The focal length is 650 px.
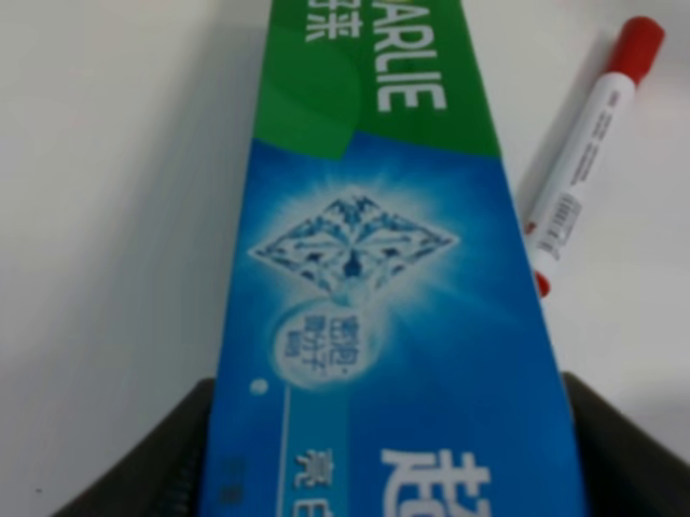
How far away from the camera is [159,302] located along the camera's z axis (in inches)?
7.50

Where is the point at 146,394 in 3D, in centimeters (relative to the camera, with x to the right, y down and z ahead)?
(-5.5, 3.6, 17.7)

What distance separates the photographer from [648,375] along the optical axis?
0.21m

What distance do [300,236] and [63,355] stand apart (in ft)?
0.33

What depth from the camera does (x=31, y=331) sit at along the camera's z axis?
180mm

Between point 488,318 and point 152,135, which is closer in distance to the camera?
point 488,318

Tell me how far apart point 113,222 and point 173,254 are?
0.069 feet

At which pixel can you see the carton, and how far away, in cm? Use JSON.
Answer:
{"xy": [377, 269], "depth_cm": 10.6}

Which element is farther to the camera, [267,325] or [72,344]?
[72,344]

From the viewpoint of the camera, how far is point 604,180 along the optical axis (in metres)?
0.24

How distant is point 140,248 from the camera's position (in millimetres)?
198

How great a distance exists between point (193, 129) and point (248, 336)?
14.2 cm

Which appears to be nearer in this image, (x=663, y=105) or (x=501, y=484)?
(x=501, y=484)

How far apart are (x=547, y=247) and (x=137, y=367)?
0.13 m

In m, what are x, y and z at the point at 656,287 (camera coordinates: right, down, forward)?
(0.104, 0.009, 0.225)

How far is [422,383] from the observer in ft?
0.31

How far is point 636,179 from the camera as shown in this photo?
248 mm

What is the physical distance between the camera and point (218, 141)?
0.22 m
